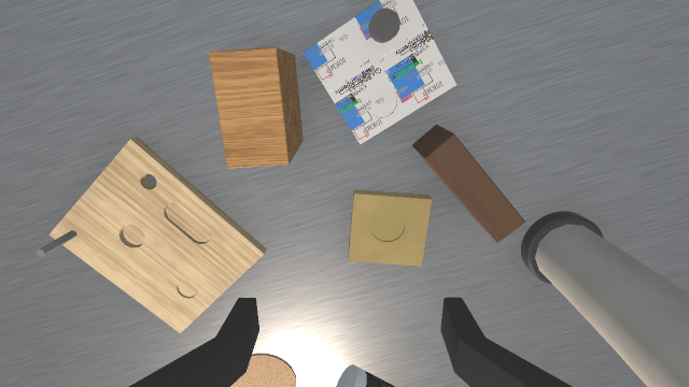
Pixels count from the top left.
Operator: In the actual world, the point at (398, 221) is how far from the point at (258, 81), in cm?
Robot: 22.9 centimeters.
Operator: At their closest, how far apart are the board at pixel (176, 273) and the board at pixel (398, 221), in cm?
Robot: 10.0 centimeters.
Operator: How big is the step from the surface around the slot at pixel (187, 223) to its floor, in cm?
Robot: 0.5 centimeters.
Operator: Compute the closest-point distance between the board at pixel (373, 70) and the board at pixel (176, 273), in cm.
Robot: 17.1 centimeters.
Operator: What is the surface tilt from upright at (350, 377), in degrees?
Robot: 0 deg.
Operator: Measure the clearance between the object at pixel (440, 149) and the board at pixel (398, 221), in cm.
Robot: 2.2 centimeters.
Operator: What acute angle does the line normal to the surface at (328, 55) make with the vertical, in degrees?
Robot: 0 deg.
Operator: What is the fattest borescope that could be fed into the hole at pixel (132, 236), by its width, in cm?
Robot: 3.0 centimeters.
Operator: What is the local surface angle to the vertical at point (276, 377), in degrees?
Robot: 90 deg.
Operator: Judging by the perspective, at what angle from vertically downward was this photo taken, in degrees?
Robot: 18 deg.
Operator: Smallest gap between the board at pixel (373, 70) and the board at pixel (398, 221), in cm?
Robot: 5.4 centimeters.
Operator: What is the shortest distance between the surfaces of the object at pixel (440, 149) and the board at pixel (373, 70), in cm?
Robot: 2.6 centimeters.
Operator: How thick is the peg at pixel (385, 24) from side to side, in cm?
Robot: 2.8 centimeters.
